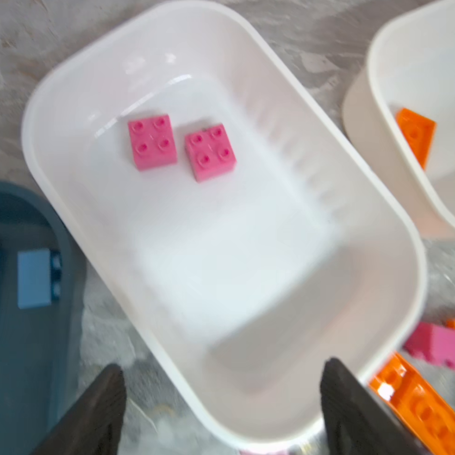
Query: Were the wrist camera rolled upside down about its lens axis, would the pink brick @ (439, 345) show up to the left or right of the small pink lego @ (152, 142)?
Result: left
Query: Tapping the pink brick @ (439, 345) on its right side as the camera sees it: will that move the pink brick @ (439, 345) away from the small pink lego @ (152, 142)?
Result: no
